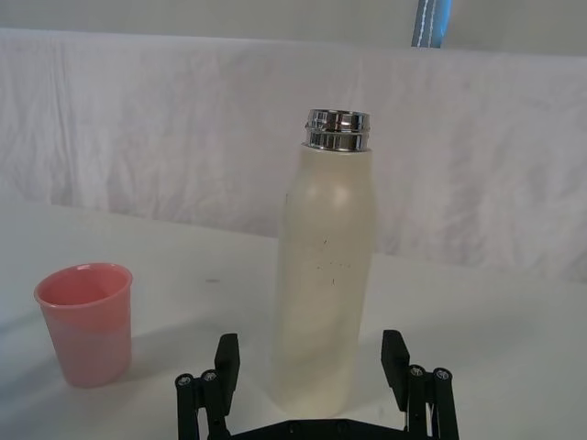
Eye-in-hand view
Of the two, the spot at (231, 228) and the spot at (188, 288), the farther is the spot at (231, 228).
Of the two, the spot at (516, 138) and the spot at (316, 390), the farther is the spot at (516, 138).
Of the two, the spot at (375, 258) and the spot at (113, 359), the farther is the spot at (375, 258).
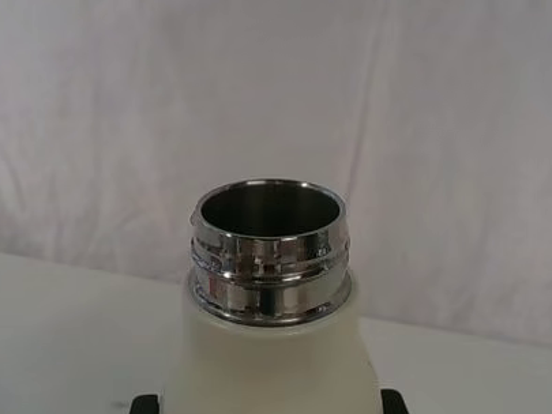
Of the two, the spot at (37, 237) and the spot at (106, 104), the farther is the spot at (37, 237).
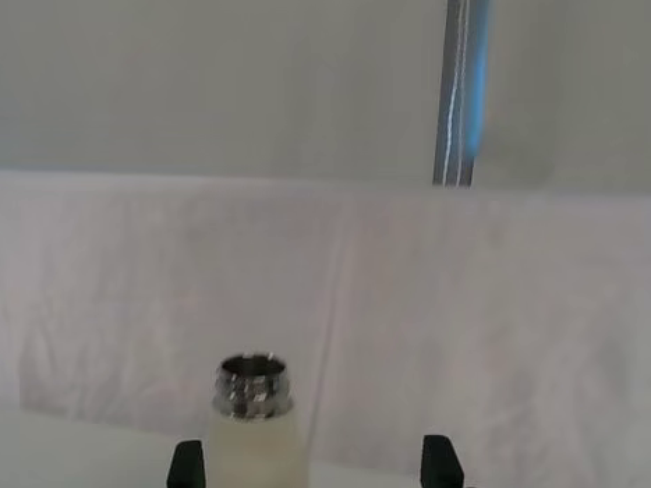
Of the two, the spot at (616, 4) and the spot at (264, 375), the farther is the spot at (616, 4).
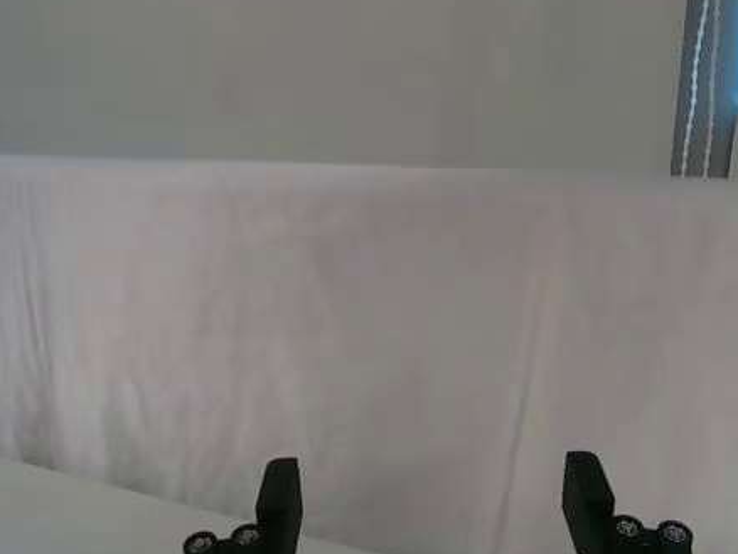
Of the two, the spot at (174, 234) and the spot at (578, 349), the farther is the spot at (174, 234).
